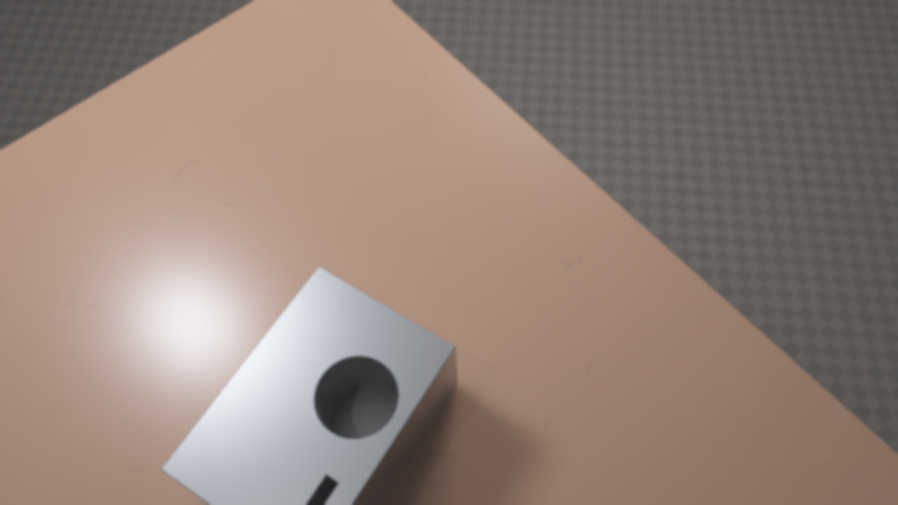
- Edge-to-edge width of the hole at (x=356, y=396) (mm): 38 mm
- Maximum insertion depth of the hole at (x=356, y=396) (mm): 44 mm
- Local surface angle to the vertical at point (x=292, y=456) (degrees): 90°
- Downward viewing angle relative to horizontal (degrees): 63°
